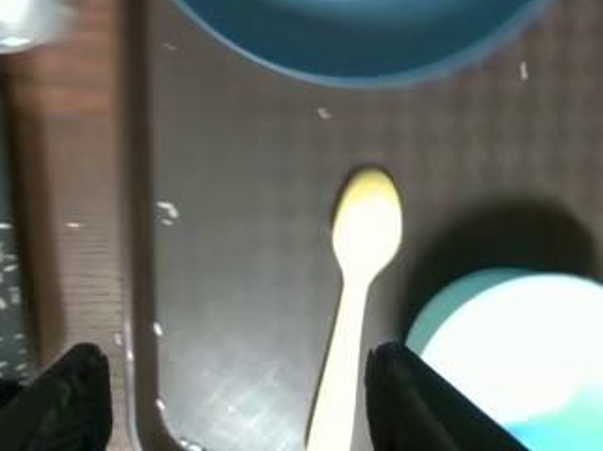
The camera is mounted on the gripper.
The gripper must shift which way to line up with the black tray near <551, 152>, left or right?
right
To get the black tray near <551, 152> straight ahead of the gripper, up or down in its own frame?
down
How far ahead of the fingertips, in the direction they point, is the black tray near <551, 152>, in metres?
0.209
